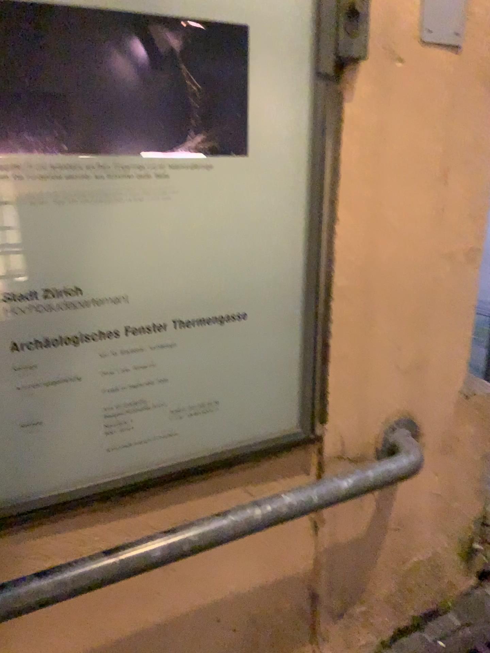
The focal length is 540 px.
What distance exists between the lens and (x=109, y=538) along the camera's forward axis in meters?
0.77

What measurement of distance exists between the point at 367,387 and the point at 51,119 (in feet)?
2.15

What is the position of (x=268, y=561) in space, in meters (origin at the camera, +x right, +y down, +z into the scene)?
(0.04, 0.42, 0.94)

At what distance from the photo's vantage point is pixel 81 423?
710 mm

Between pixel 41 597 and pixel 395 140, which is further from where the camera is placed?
pixel 395 140

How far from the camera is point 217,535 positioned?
2.46ft

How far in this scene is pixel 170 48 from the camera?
855 mm

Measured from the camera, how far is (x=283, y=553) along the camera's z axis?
0.95 meters

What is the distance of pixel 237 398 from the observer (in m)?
0.81

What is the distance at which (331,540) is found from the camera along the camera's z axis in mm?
988

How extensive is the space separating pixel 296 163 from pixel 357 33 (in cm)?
19

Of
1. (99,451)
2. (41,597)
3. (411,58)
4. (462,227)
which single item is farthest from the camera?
(462,227)

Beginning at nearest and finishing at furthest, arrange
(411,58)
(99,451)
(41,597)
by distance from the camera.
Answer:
(41,597)
(99,451)
(411,58)

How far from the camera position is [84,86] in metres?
0.82

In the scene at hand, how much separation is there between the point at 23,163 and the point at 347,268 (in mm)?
474

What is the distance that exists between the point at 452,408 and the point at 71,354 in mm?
720

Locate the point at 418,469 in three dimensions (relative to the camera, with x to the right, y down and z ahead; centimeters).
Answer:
(32, 28, 101)

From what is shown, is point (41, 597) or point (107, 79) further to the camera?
point (107, 79)

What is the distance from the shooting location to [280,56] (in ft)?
2.28

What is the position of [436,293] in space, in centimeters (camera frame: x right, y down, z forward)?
(33, -5, 94)

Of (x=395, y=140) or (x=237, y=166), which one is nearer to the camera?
(x=237, y=166)

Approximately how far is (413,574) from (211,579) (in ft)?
1.56

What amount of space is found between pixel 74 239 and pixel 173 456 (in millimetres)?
339
